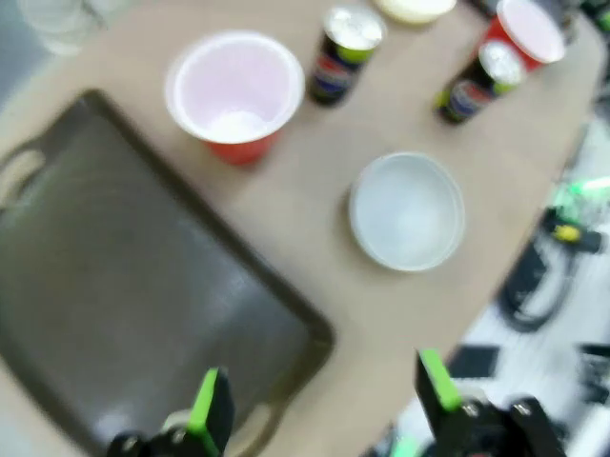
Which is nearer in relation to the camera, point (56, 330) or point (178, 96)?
point (178, 96)

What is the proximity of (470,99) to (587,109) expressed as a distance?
0.36 metres

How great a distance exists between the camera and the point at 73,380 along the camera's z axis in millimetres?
285

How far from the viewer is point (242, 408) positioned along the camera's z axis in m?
0.31

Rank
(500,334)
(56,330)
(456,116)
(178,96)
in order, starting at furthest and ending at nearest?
(500,334), (456,116), (56,330), (178,96)

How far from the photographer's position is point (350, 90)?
0.34 metres

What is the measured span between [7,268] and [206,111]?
29.0 centimetres

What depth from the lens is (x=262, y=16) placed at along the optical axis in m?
0.36

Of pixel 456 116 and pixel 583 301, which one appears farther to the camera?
pixel 583 301

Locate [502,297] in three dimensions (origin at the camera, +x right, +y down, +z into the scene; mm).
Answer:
(347, 112, 530)

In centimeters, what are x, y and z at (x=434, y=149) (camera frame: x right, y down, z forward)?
(15.1, -9.9, 37.6)

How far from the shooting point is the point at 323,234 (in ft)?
1.14

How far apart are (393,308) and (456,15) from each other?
429mm

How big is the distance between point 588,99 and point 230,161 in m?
0.63

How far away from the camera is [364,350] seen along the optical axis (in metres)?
0.34

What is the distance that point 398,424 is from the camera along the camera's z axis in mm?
490

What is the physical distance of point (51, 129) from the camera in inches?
11.72

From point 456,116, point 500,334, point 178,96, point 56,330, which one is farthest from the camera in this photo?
point 500,334

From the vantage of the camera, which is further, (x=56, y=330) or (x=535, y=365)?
(x=535, y=365)

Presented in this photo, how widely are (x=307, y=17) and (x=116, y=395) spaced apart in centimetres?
48.5

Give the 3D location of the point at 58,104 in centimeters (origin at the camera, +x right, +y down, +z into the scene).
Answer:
(-29.6, -15.6, 32.0)

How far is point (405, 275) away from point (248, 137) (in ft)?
0.72

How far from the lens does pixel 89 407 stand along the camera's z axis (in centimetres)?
28.4
